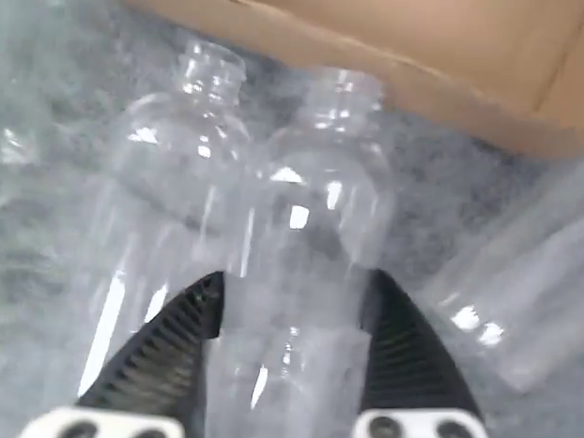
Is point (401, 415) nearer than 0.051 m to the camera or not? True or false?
false
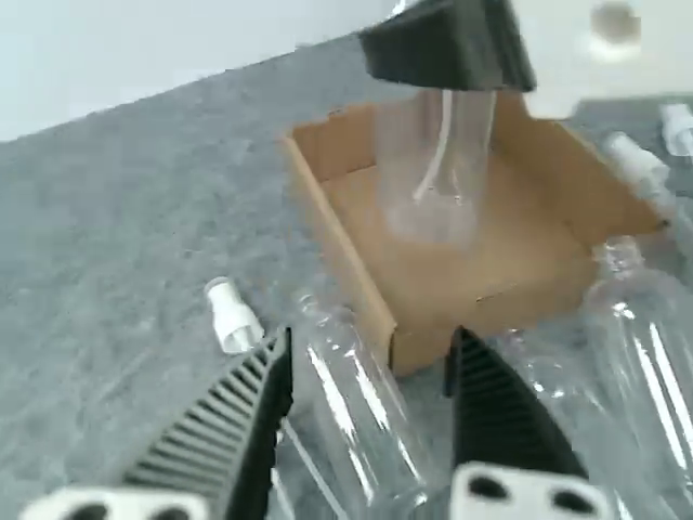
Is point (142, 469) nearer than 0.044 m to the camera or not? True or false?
false
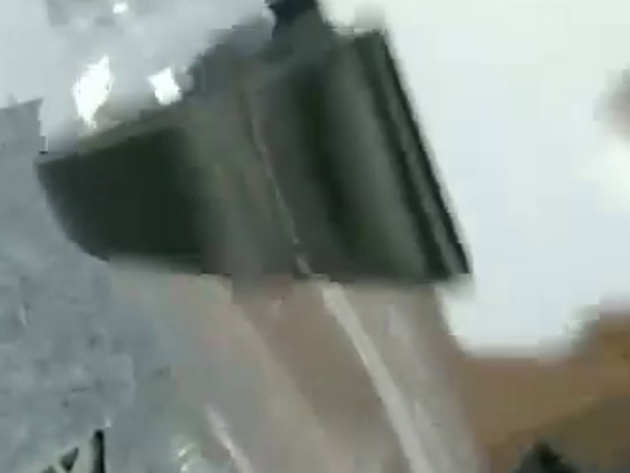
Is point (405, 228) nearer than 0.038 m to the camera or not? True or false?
false
